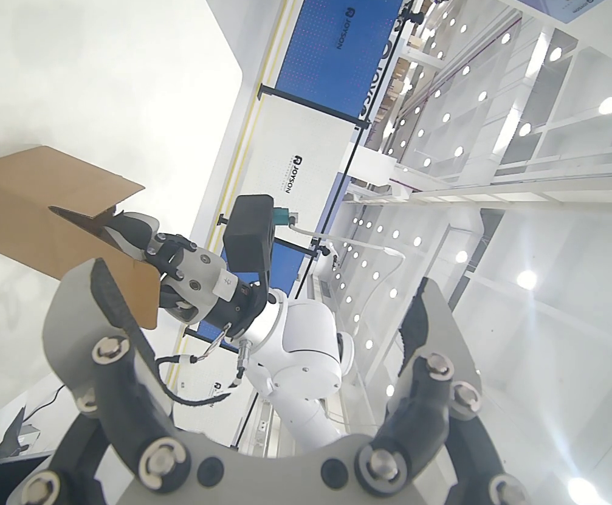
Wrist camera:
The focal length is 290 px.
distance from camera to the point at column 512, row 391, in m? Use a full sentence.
Looking through the camera, the point at column 512, row 391 is about 4.43 metres away.

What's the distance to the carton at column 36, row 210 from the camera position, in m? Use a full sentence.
The scene depth at the carton at column 36, row 210 is 0.19 metres.

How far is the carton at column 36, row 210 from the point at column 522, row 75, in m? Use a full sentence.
As the crow flies, the carton at column 36, row 210 to the point at column 522, row 75 is 6.41 metres.

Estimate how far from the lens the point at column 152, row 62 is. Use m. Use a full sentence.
The point at column 152, row 62 lies at roughly 0.37 metres from the camera.

